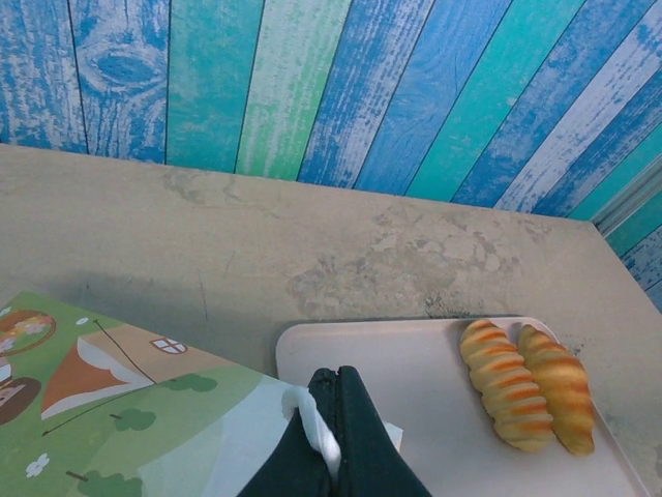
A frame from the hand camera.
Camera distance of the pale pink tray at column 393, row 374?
Its depth is about 437 millimeters.
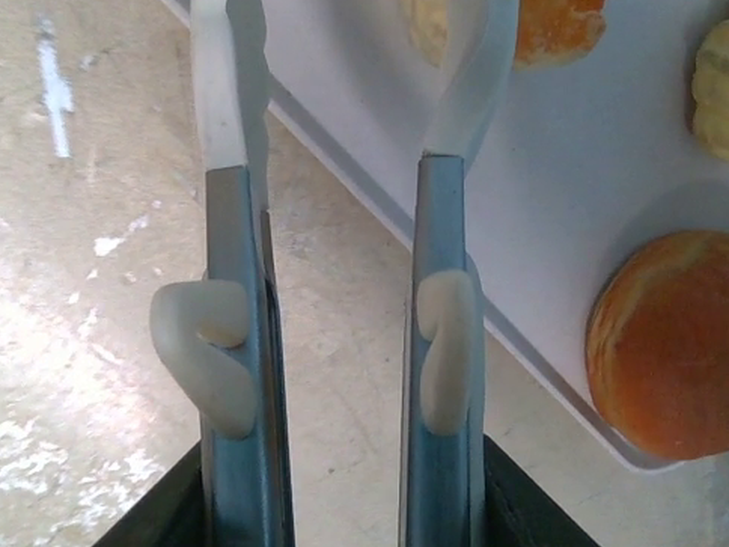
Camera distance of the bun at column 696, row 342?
Its depth is about 221 millimeters.
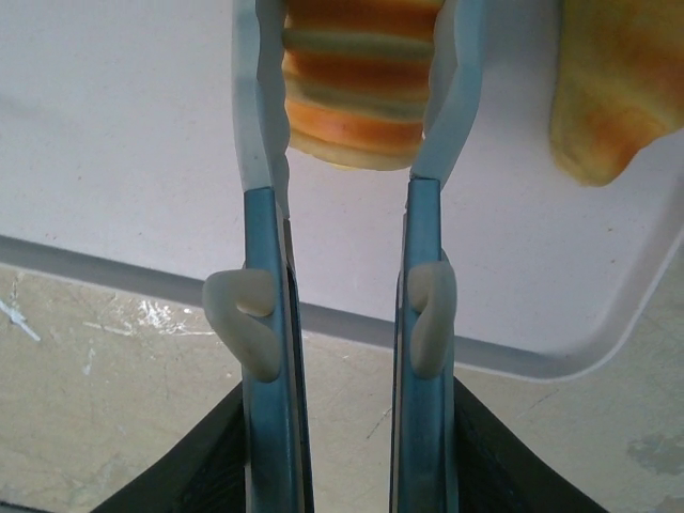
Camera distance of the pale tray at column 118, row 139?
Its depth is about 181 millimeters.
